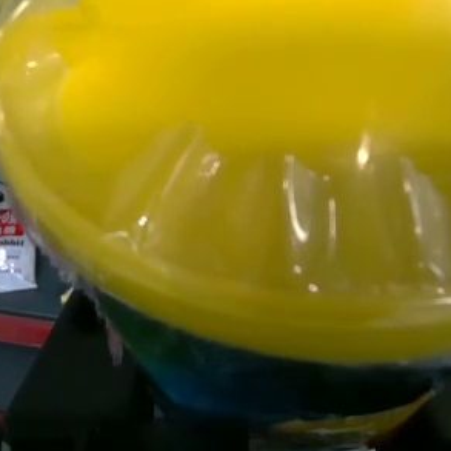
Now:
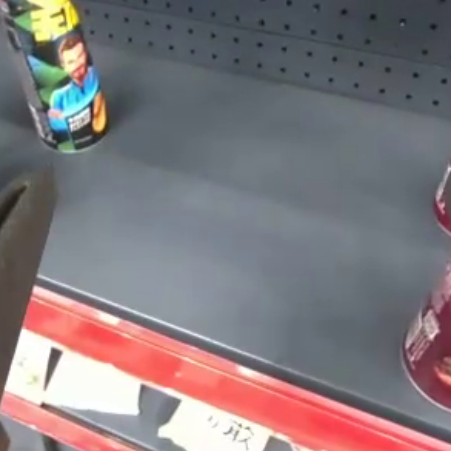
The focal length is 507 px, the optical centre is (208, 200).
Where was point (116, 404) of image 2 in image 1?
[14, 280]
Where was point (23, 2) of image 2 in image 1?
out of view
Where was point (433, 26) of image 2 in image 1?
out of view
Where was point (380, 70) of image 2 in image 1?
out of view
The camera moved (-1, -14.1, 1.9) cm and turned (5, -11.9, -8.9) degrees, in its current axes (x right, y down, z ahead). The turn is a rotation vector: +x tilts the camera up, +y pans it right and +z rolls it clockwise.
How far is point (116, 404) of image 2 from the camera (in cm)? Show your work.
Match in image 1: (14, 280)
Lens distortion: small
Corrected for the turn = (14, 280) rotated by (-5, 11.9, 8.9) degrees = (112, 298)
Shift in y = 298 - 404 = -106 px
Pixels from centre = 298 - 200 = 98 px
Depth = (focal length * move down - pixels from centre * move ahead) / shift = (507 * (-14.1) - 98 * 1.9) / (-106) = (-7148.7 - 186.2) / (-106) = -7334.9 / (-106) = 69.2 cm
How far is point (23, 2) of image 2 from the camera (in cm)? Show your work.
Match in image 1: out of view, so can't triangulate
Depth by eye ≈ 33.4 cm
